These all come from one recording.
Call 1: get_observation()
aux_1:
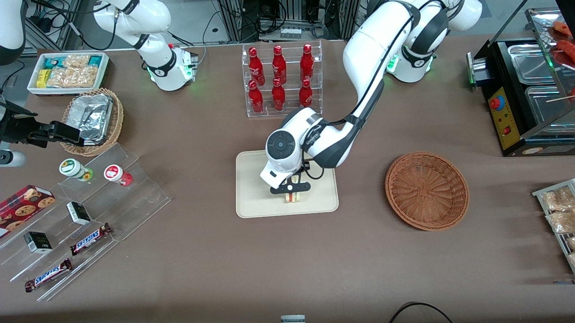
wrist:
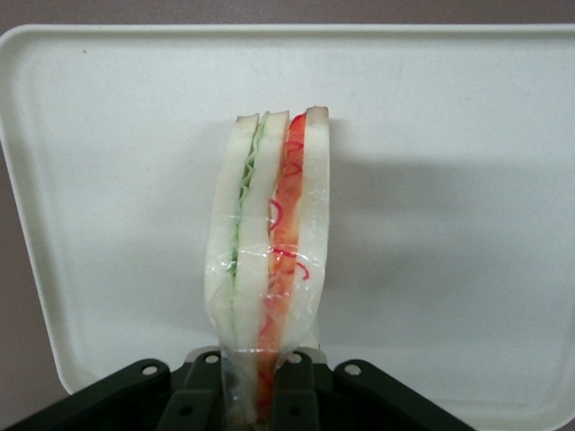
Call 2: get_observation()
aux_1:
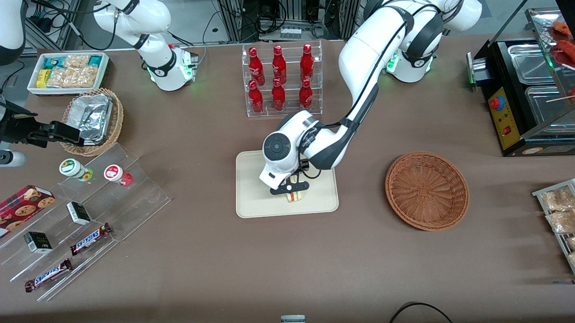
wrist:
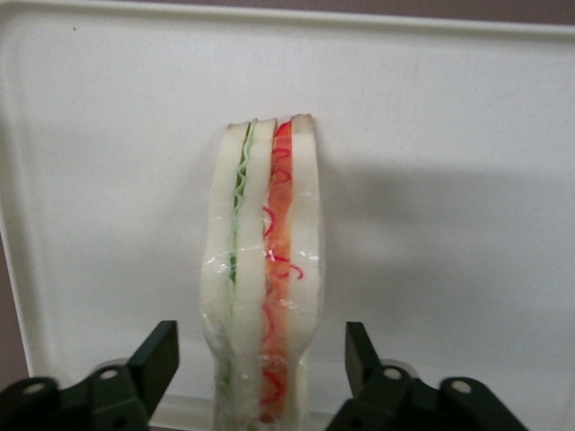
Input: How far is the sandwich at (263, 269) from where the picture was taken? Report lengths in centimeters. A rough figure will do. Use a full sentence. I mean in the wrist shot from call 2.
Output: Seen from the camera, the sandwich at (263, 269) lies at a depth of 13 cm.
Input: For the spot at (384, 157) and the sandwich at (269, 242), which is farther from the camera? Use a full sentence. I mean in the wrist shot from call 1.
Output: Between the spot at (384, 157) and the sandwich at (269, 242), the object deeper in the scene is the spot at (384, 157).
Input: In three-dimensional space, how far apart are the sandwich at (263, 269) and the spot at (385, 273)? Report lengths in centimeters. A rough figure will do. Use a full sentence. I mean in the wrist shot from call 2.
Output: The spot at (385, 273) lies at a distance from the sandwich at (263, 269) of about 11 cm.
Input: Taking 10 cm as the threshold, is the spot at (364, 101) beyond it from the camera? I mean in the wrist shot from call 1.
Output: Yes.
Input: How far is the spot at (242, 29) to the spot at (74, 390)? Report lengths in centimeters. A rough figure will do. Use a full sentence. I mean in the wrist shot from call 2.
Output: The segment joining the spot at (242, 29) and the spot at (74, 390) has a length of 17 cm.
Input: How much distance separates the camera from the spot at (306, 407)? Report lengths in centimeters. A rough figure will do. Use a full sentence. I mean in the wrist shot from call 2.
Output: The spot at (306, 407) lies at roughly 14 cm from the camera.
